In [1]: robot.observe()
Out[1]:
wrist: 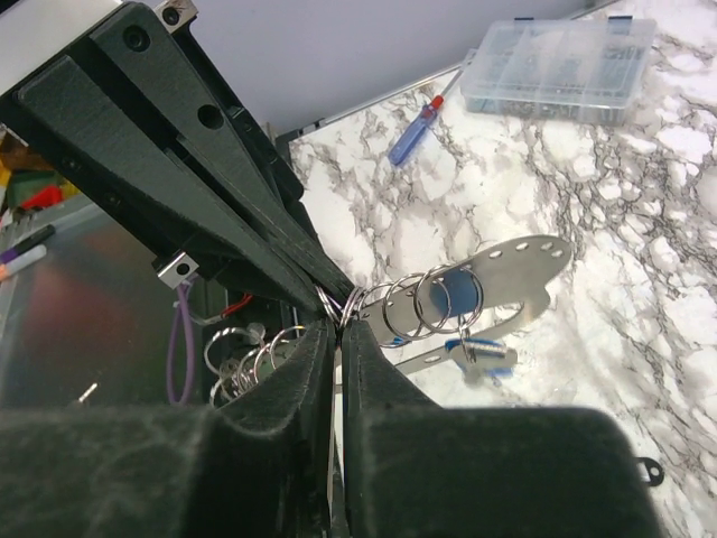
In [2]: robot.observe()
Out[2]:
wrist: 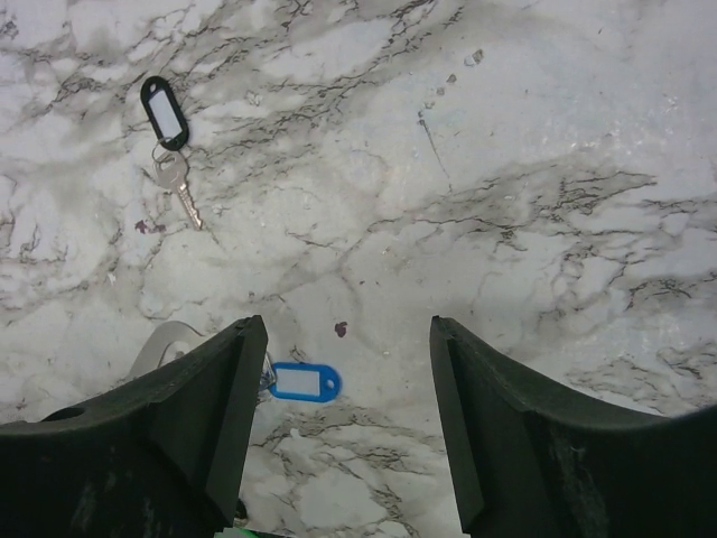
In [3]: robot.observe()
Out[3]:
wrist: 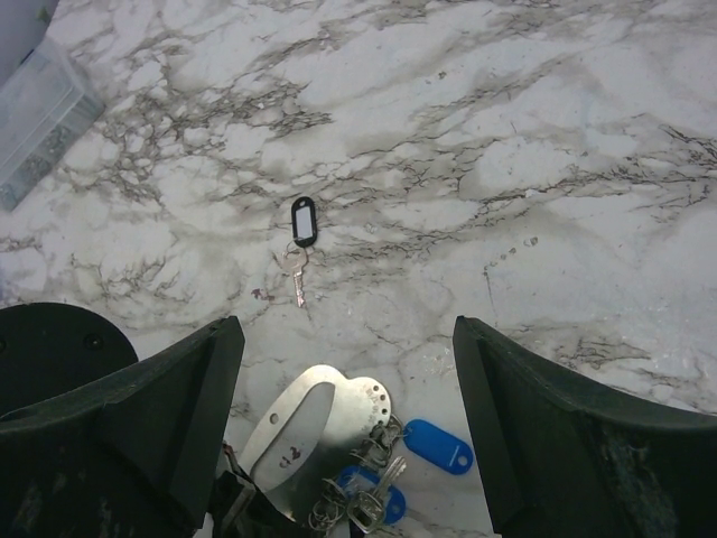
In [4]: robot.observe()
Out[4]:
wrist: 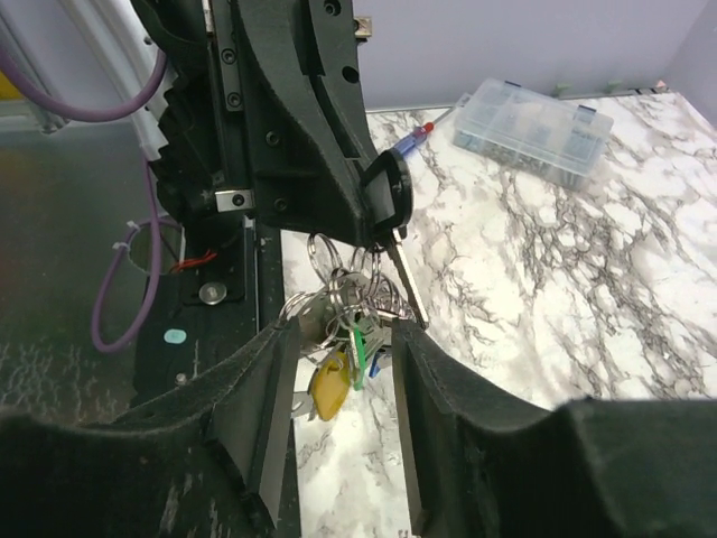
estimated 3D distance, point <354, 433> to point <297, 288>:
18 cm
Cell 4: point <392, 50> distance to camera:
69 cm
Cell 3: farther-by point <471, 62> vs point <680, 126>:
7 cm
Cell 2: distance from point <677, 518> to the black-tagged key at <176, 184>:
29 cm
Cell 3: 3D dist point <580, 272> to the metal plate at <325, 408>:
20 cm
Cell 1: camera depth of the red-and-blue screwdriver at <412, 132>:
60 cm
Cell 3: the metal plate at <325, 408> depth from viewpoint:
33 cm
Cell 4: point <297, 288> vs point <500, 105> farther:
Point <500, 105>
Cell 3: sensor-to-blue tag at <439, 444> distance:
29 cm
